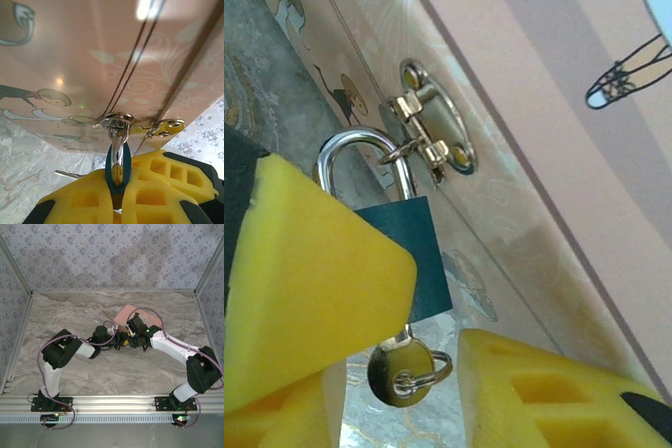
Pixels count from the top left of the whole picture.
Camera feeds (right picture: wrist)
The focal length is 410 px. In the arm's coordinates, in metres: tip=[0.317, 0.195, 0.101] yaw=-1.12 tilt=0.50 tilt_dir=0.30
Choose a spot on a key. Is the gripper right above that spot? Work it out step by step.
Key: pixel (399, 369)
Where the gripper would land: (402, 351)
Gap right in the image ≈ -0.001 m
Gap up in the image ≈ -0.002 m
Image right, in the arm's axes = (cos(yaw), sin(yaw)) = (cos(-1.12), sin(-1.12)) = (0.436, -0.900)
Image up, in the arm's axes = (-sin(yaw), cos(yaw)) = (0.900, 0.436)
Move = gap right × image right + gap up × image up = -0.001 × (0.436, -0.900) + (-0.002) × (0.900, 0.436) = (-0.002, 0.000) m
Target = tip + move = (0.317, 0.195) + (-0.002, 0.000) = (0.315, 0.195) m
Distance to move = √((-0.002)² + 0.000²) = 0.002 m
Lined up (within 0.02 m)? 0.002 < 0.02, so yes
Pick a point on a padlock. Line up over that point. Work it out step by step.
Padlock: pixel (418, 255)
Where the gripper would land: (402, 351)
Gap right in the image ≈ 0.004 m
Gap up in the image ≈ 0.022 m
Image right, in the arm's axes = (cos(yaw), sin(yaw)) = (cos(-1.12), sin(-1.12)) = (0.436, -0.900)
Image up, in the arm's axes = (-sin(yaw), cos(yaw)) = (0.900, 0.436)
Move = gap right × image right + gap up × image up = 0.004 × (0.436, -0.900) + 0.022 × (0.900, 0.436) = (0.022, 0.006) m
Target = tip + move = (0.317, 0.195) + (0.022, 0.006) = (0.339, 0.201) m
Distance to move = √(0.022² + 0.006²) = 0.023 m
Lined up before the move (within 0.02 m)? 0.023 ≥ 0.02, so no
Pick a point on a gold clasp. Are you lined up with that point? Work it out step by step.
Gold clasp: pixel (430, 133)
Where the gripper would land: (402, 351)
Gap right in the image ≈ 0.007 m
Gap up in the image ≈ 0.048 m
Image right, in the arm's axes = (cos(yaw), sin(yaw)) = (cos(-1.12), sin(-1.12)) = (0.436, -0.900)
Image up, in the arm's axes = (-sin(yaw), cos(yaw)) = (0.900, 0.436)
Move = gap right × image right + gap up × image up = 0.007 × (0.436, -0.900) + 0.048 × (0.900, 0.436) = (0.046, 0.015) m
Target = tip + move = (0.317, 0.195) + (0.046, 0.015) = (0.363, 0.210) m
Distance to move = √(0.046² + 0.015²) = 0.048 m
Lined up (within 0.02 m)? 0.048 ≥ 0.02, so no
